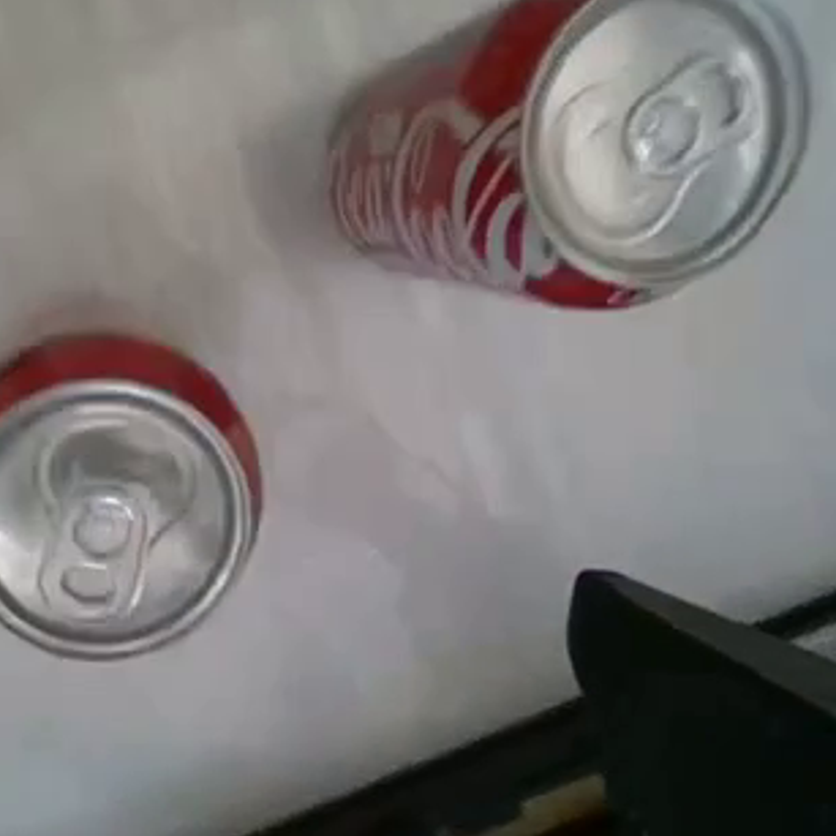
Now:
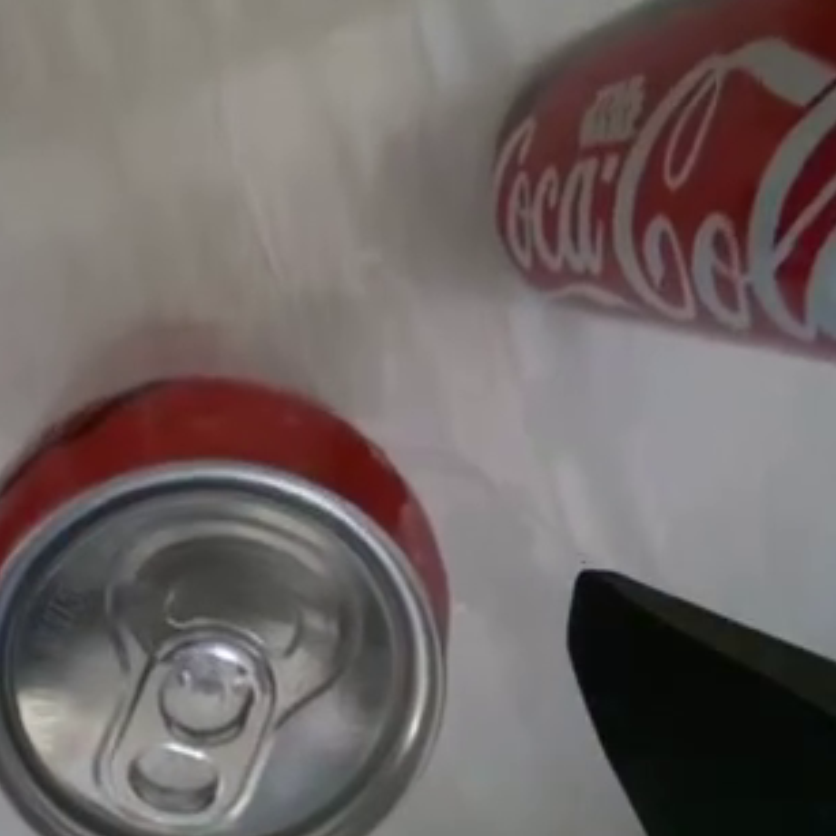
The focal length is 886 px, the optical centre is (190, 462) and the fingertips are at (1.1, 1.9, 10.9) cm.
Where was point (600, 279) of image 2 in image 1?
[394, 247]
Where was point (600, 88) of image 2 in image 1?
[376, 115]
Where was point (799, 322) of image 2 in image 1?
[489, 274]
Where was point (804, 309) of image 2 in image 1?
[488, 265]
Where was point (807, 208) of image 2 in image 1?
[477, 203]
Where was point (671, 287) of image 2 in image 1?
[429, 253]
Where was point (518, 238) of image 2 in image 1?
[346, 217]
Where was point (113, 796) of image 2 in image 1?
[52, 602]
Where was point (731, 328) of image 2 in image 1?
[465, 280]
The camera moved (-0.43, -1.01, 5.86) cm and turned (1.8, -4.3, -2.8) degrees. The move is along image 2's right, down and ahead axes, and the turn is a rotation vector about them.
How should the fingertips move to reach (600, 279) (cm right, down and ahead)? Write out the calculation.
In image 1: (394, 247)
Lens distortion: small
Corrected for the turn = (394, 247) rotated by (-1.8, 4.3, 2.8) degrees = (473, 284)
Shift in x = 473 - 600 = -127 px
Pixels from centre = 473 - 190 = 283 px
Depth = (focal length * move right - pixels from centre * move ahead) / shift = (886 * (-0.43) - 283 * 5.86) / (-127) = (-380.98 - 1658.38) / (-127) = -2039.36 / (-127) = 16.1 cm
Right of the camera = (x - centre x) * depth / focal length = (600 - 190) * 16.1 / 886 = 7.5 cm
Down from the camera = (y - centre y) * depth / focal length = (279 - 462) * 16.1 / 886 = -3.3 cm
From the fingertips = (right, down, depth) - fingertips = (7.5, -3.3, 16.1) - (1.1, 1.9, 10.9) = (6.4, -5.2, 5.2) cm
Would closing now pinch that exact spot? no
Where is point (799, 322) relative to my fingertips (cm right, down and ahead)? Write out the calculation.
In image 1: (489, 274)
Lens distortion: small
Corrected for the turn = (489, 274) rotated by (-1.8, 4.3, 2.8) degrees = (572, 315)
Shift in x = 572 - 799 = -227 px
Pixels from centre = 572 - 190 = 382 px
Depth = (focal length * move right - pixels from centre * move ahead) / shift = (886 * (-0.43) - 382 * 5.86) / (-227) = (-380.98 - 2238.52) / (-227) = -2619.5 / (-227) = 11.5 cm
Right of the camera = (x - centre x) * depth / focal length = (799 - 190) * 11.5 / 886 = 7.9 cm
Down from the camera = (y - centre y) * depth / focal length = (322 - 462) * 11.5 / 886 = -1.8 cm
From the fingertips = (right, down, depth) - fingertips = (7.9, -1.8, 11.5) - (1.1, 1.9, 10.9) = (6.8, -3.7, 0.6) cm
Would closing now pinch that exact spot? no
